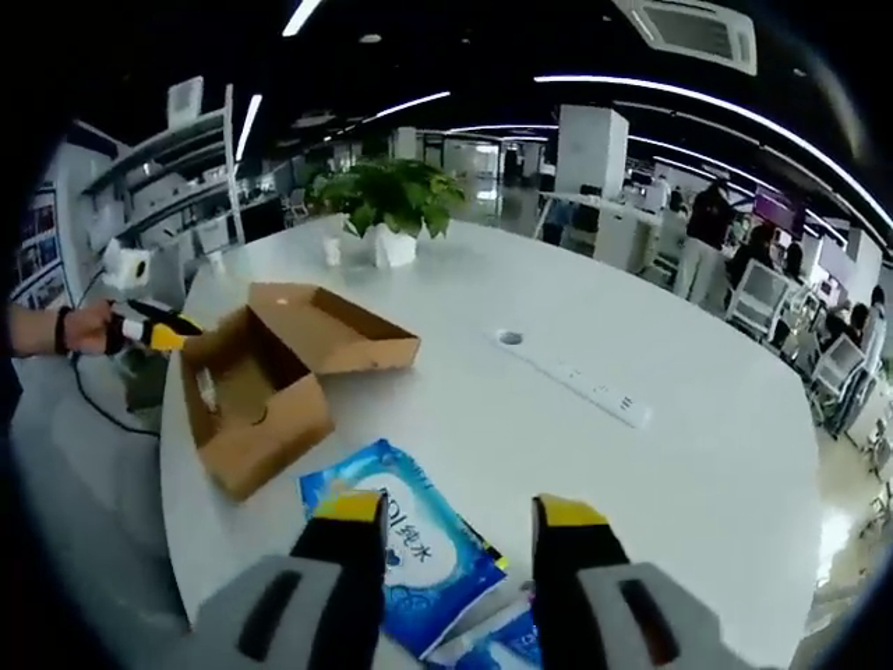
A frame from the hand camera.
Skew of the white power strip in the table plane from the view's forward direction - 42°
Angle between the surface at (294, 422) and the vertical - 0°
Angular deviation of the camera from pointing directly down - 57°
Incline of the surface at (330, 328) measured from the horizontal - 27°
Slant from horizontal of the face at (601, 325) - 0°
